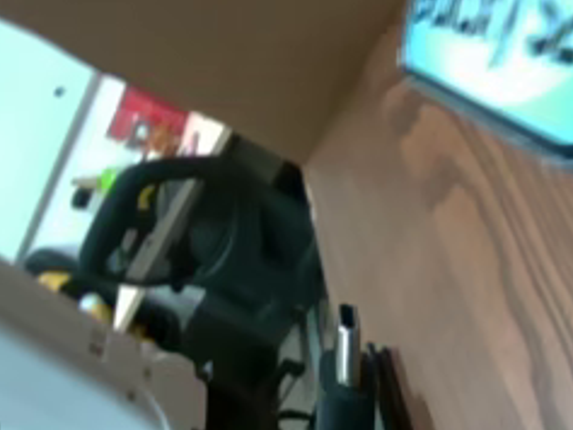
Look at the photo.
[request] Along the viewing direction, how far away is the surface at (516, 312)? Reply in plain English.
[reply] The depth of the surface at (516, 312) is 44.7 cm.
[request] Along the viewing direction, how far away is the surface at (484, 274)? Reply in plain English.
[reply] The depth of the surface at (484, 274) is 49.1 cm.
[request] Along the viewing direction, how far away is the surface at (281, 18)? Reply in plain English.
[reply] The depth of the surface at (281, 18) is 82.1 cm.
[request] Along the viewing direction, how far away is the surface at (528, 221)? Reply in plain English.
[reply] The depth of the surface at (528, 221) is 47.0 cm.
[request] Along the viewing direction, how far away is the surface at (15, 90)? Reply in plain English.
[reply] The depth of the surface at (15, 90) is 252.5 cm.
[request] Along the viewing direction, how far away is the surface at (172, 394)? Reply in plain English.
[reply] The depth of the surface at (172, 394) is 39.7 cm.
